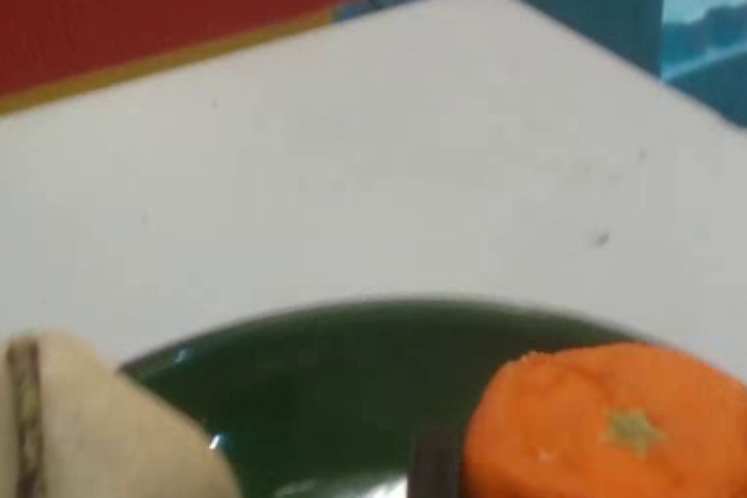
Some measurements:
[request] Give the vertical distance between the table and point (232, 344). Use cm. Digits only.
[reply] 3.3
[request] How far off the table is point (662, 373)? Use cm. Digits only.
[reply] 11.2
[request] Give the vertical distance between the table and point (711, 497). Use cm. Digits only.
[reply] 11.4
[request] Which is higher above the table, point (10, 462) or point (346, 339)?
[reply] point (10, 462)
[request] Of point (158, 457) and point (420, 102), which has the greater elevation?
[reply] point (158, 457)
